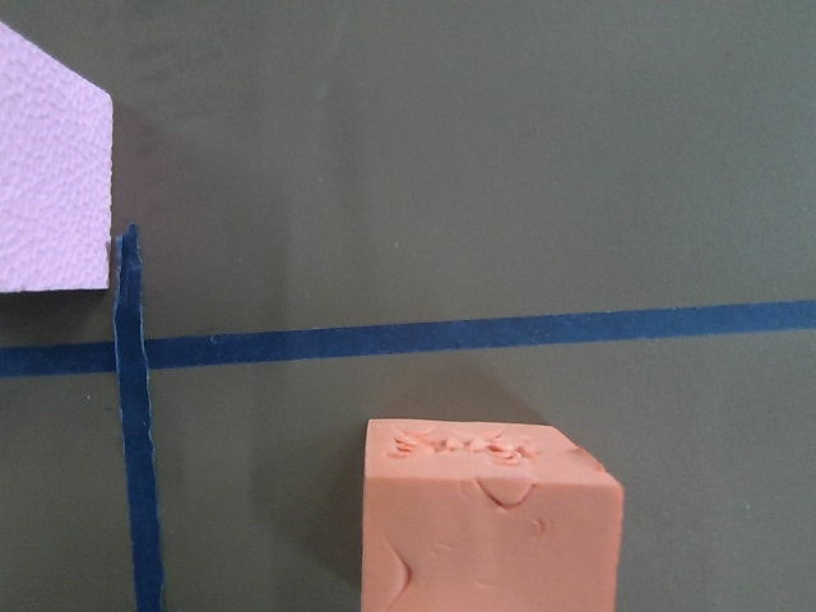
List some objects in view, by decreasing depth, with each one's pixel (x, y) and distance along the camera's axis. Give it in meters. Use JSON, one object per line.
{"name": "blue tape strip", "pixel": [792, 315], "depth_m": 0.202}
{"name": "blue tape strip", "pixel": [131, 364], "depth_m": 0.191}
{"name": "purple foam block", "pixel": [56, 125], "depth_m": 0.154}
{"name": "orange foam block", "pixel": [472, 517], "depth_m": 0.138}

